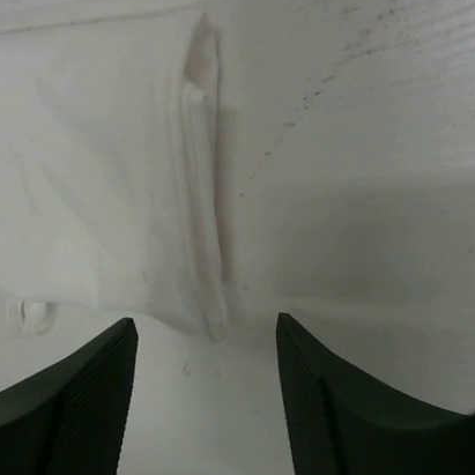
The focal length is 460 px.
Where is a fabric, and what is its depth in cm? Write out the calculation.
Location: (4, 149)
Opposite edges: (28, 33), (38, 301)
Size in the image = √((38 − 28)² + (301 − 33)²) = 268 px
True size ≈ 12.2 cm
Distance from the camera = focal length × true size ÷ size in the image = 460 × 12.2 ÷ 268 = 20.9 cm
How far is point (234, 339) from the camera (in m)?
0.175
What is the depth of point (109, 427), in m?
0.116
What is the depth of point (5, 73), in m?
0.201
